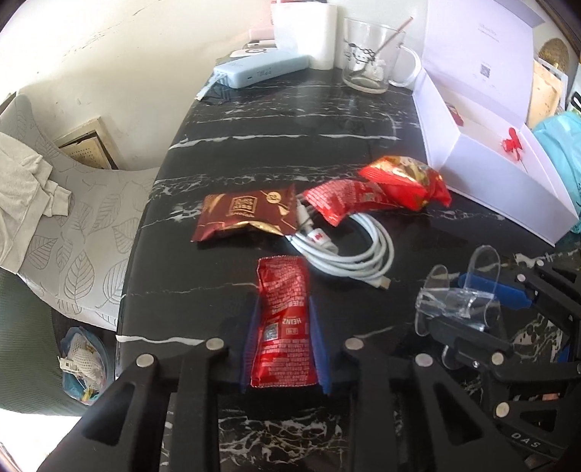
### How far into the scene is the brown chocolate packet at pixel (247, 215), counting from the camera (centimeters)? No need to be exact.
Approximately 15 cm.

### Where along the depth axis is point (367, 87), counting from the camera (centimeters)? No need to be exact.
Around 27 cm.

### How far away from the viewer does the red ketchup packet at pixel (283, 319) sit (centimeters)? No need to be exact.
I'd estimate 11 cm.

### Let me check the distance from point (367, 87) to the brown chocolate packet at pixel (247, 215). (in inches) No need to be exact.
Around 11 in.

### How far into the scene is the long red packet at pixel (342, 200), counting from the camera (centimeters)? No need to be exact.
Its depth is about 14 cm.

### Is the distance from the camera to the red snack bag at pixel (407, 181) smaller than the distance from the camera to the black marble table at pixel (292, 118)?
Yes.

